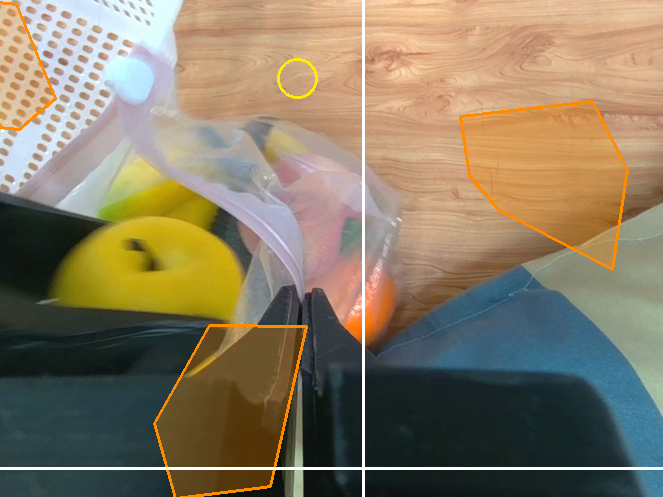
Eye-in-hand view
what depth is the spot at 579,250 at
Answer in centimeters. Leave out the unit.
30.6
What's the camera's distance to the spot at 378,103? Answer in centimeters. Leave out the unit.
37.1
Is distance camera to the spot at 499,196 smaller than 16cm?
no
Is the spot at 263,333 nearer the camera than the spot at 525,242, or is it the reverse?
spot at 263,333
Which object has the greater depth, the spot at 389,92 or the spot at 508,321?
spot at 389,92
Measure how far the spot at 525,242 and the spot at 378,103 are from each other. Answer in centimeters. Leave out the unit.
16.4
